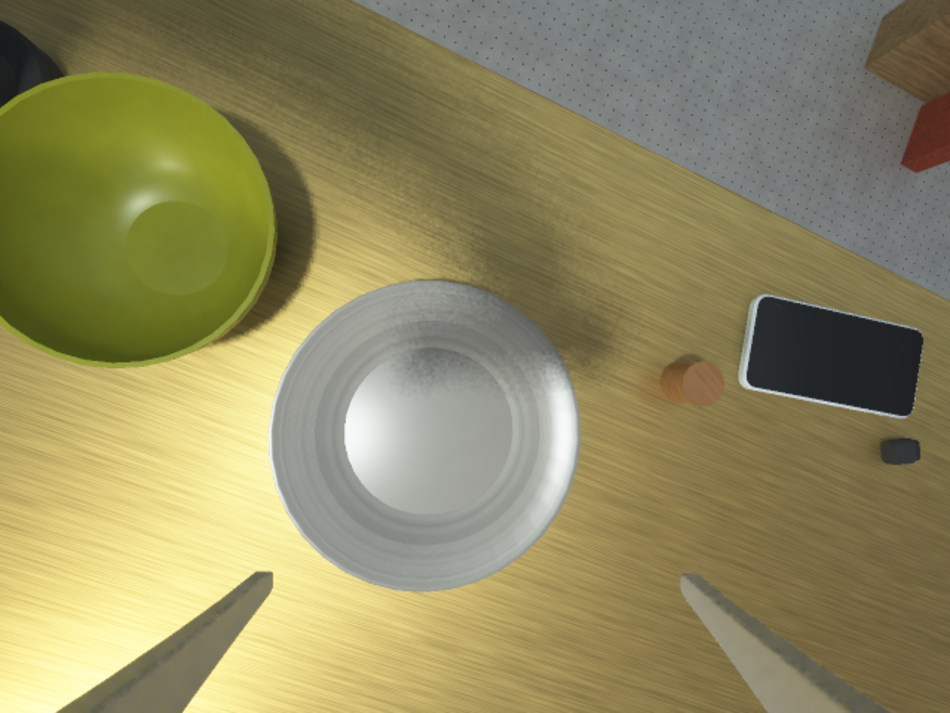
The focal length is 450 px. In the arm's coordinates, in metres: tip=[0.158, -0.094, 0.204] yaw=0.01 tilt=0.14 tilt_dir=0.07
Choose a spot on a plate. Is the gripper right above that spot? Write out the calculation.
Plate: at (425, 435)
Spot straight below the gripper: (433, 433)
Error right in the image ≈ -0.006 m
Error up in the image ≈ -0.002 m
Image right, in the arm's axes = (cos(yaw), sin(yaw)) = (cos(0.01), sin(0.01)) = (1.000, 0.010)
Image up, in the arm's axes = (-sin(yaw), cos(yaw)) = (-0.010, 1.000)
Move = error right × image right + error up × image up = -0.006 × (1.000, 0.010) + (-0.002) × (-0.010, 1.000) = (-0.006, -0.002) m
Goal = tip + move = (0.158, -0.094) + (-0.006, -0.002) = (0.152, -0.096) m
Length of the move = √((-0.006)² + (-0.002)²) = 0.006 m
Lined up (within 0.02 m)? 0.006 < 0.02, so yes
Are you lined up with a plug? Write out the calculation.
Plug: at (900, 450)
Spot straight below the gripper: (433, 433)
Error right in the image ≈ 0.380 m
Error up in the image ≈ -0.020 m
Image right, in the arm's axes = (cos(yaw), sin(yaw)) = (cos(0.01), sin(0.01)) = (1.000, 0.010)
Image up, in the arm's axes = (-sin(yaw), cos(yaw)) = (-0.010, 1.000)
Move = error right × image right + error up × image up = 0.380 × (1.000, 0.010) + (-0.020) × (-0.010, 1.000) = (0.380, -0.016) m
Goal = tip + move = (0.158, -0.094) + (0.380, -0.016) = (0.538, -0.110) m
Length of the move = √(0.380² + (-0.016)²) = 0.380 m
Lined up (within 0.02 m)? 0.380 ≥ 0.02, so no
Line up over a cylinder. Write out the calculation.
Cylinder: at (692, 382)
Spot straight below the gripper: (433, 433)
Error right in the image ≈ 0.183 m
Error up in the image ≈ 0.037 m
Image right, in the arm's axes = (cos(yaw), sin(yaw)) = (cos(0.01), sin(0.01)) = (1.000, 0.010)
Image up, in the arm's axes = (-sin(yaw), cos(yaw)) = (-0.010, 1.000)
Move = error right × image right + error up × image up = 0.183 × (1.000, 0.010) + 0.037 × (-0.010, 1.000) = (0.183, 0.039) m
Goal = tip + move = (0.158, -0.094) + (0.183, 0.039) = (0.341, -0.055) m
Length of the move = √(0.183² + 0.039²) = 0.187 m
Already lined up (within 0.02 m)? 0.187 ≥ 0.02, so no
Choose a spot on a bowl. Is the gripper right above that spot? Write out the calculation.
Bowl: at (126, 222)
Spot straight below the gripper: (433, 433)
Error right in the image ≈ -0.202 m
Error up in the image ≈ 0.142 m
Image right, in the arm's axes = (cos(yaw), sin(yaw)) = (cos(0.01), sin(0.01)) = (1.000, 0.010)
Image up, in the arm's axes = (-sin(yaw), cos(yaw)) = (-0.010, 1.000)
Move = error right × image right + error up × image up = -0.202 × (1.000, 0.010) + 0.142 × (-0.010, 1.000) = (-0.203, 0.140) m
Goal = tip + move = (0.158, -0.094) + (-0.203, 0.140) = (-0.045, 0.046) m
Length of the move = √((-0.203)² + 0.140²) = 0.247 m
Lined up (within 0.02 m)? 0.247 ≥ 0.02, so no
